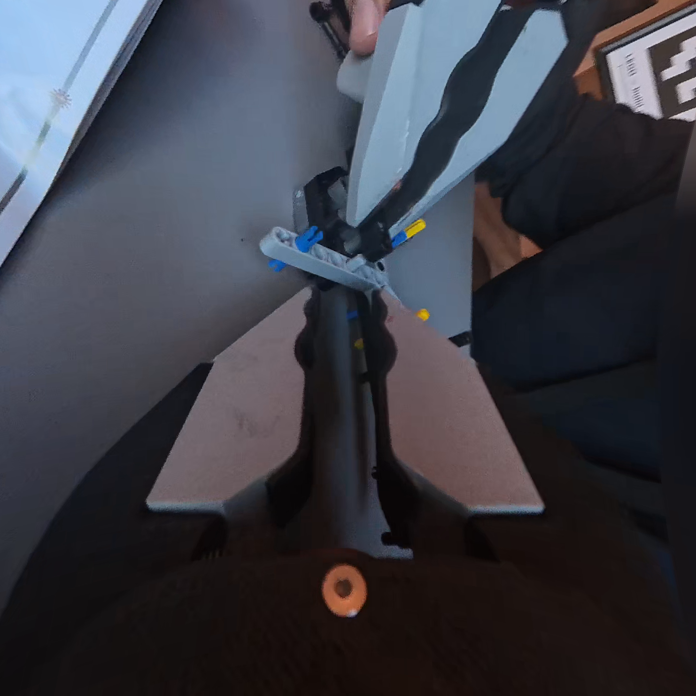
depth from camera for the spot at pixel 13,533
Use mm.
86

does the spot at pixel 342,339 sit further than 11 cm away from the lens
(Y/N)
Y

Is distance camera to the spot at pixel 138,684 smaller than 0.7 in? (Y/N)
N

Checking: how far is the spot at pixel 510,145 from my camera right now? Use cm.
32.9

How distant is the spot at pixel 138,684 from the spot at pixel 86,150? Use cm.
12.7

